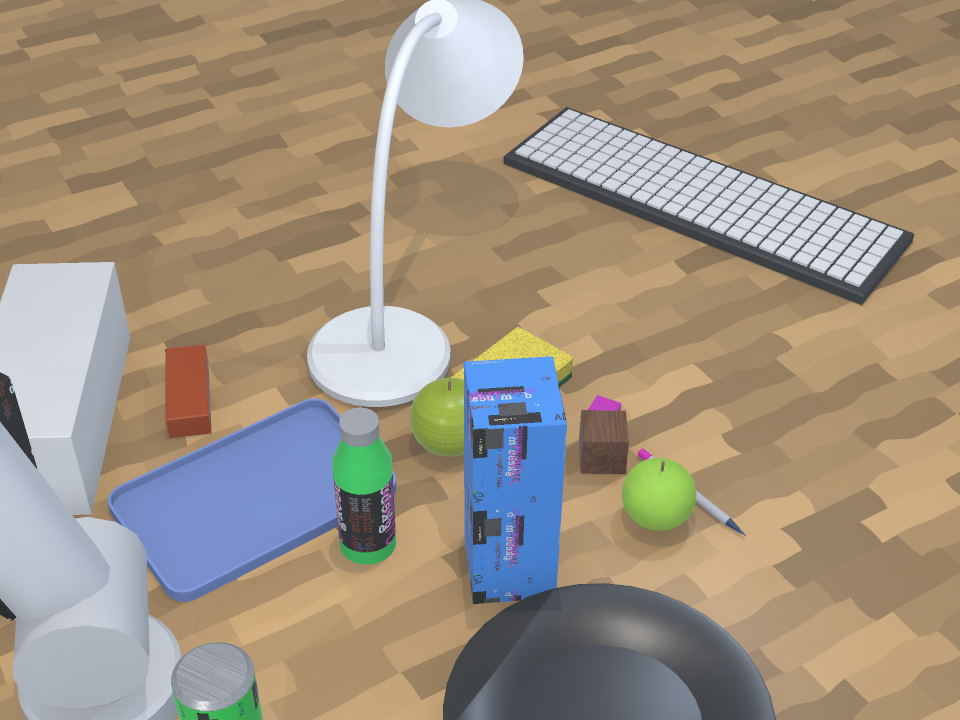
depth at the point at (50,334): 1.20 m
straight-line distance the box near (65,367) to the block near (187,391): 0.12 m
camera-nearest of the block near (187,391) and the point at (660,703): the point at (660,703)
